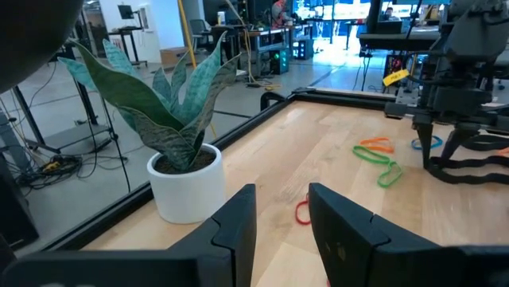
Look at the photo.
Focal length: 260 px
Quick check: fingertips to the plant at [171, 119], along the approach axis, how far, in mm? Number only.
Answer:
179
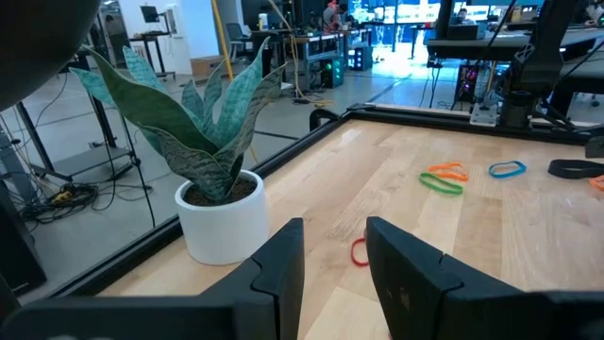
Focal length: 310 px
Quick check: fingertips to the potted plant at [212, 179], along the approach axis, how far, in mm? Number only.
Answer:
185
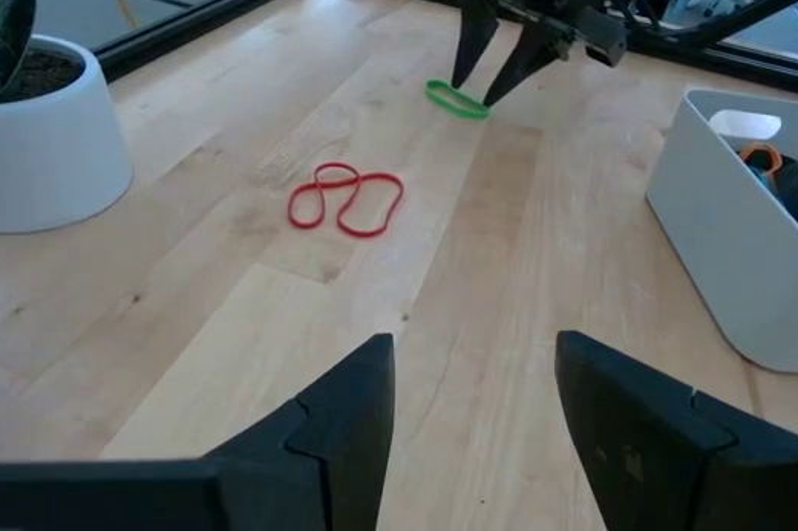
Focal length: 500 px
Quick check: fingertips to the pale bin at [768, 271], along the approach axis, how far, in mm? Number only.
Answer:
140
